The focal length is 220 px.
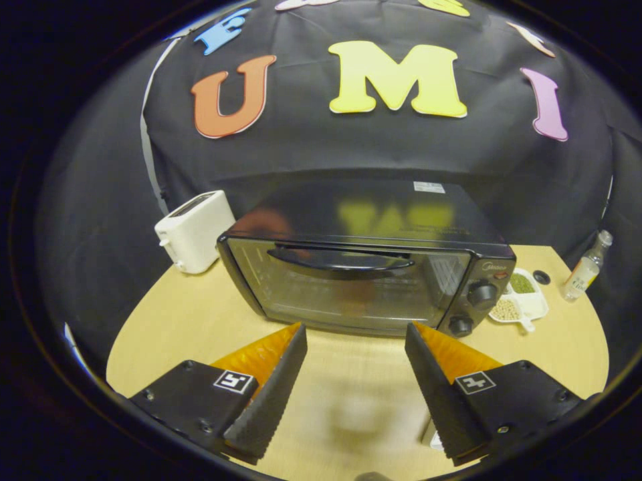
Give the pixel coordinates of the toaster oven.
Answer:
[364, 280]

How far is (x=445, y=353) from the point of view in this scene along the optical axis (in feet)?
0.290

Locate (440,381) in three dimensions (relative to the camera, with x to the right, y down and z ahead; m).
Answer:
(0.050, 0.075, 0.065)

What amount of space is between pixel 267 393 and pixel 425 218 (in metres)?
0.234

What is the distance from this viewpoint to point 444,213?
0.744 ft

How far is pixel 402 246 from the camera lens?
181 mm

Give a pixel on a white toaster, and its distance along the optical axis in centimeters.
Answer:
(193, 230), 45.6 centimeters

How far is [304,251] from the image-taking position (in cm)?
21.1

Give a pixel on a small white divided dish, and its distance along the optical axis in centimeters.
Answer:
(521, 300), 25.7 centimeters

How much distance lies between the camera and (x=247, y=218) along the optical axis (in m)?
0.287

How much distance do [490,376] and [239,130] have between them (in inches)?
29.57

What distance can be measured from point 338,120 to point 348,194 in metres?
0.335

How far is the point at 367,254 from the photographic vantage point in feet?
0.632

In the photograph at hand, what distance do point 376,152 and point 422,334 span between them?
52.7 cm

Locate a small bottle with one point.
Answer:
[584, 267]

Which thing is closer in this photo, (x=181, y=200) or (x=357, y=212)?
(x=357, y=212)

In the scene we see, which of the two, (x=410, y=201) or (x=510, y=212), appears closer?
(x=410, y=201)

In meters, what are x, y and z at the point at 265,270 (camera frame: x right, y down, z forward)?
(-0.070, 0.042, 0.260)

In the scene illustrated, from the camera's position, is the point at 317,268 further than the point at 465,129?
No

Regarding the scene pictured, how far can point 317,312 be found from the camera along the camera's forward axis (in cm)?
28.8

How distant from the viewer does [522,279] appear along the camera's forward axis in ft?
0.980
